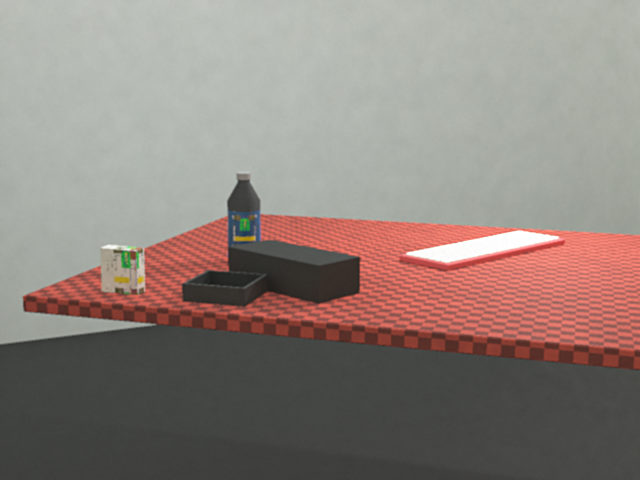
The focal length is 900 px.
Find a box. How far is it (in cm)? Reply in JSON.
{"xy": [298, 269], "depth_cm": 157.6}
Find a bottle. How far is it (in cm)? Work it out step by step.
Location: (243, 212)
Opposite edges: (227, 209), (260, 209)
Span in the image = 260 − 227 = 33 px
Real span ≈ 6.7 cm
Depth = focal length × real span ÷ span in the image = 900 × 6.7 ÷ 33 = 182.7 cm
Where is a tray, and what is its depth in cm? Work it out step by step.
Location: (225, 293)
Opposite edges: (182, 285), (267, 291)
Span in the image = √((267 − 182)² + (291 − 285)²) = 85 px
Real span ≈ 15.6 cm
Depth = focal length × real span ÷ span in the image = 900 × 15.6 ÷ 85 = 165.2 cm
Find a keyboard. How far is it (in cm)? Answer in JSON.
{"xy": [481, 250], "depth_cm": 194.7}
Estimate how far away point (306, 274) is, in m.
1.564
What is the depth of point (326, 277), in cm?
155.9
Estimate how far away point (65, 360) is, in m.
3.624
